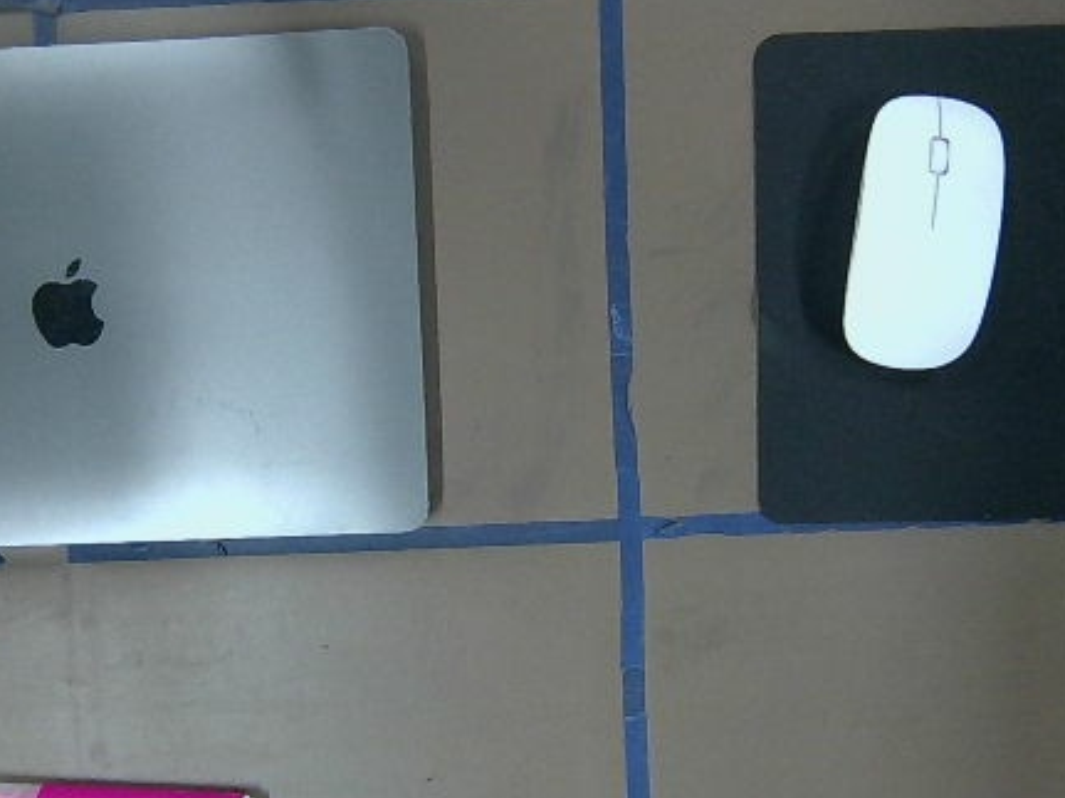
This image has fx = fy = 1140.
Would the mouse go between two walls 0.12 metres apart?
1) No 2) Yes
2
Can you estimate how long the mouse is?
1) 0.065 metres 2) 0.112 metres 3) 0.192 metres
2
Roughly how far is the mouse at x=927, y=216 from the notebook at x=55, y=295 in the actual scene?
1) 0.765 metres 2) 0.367 metres 3) 1.592 metres
2
How far into the scene is the notebook, counting from the camera?
1) 0.492 metres 2) 0.878 metres
1
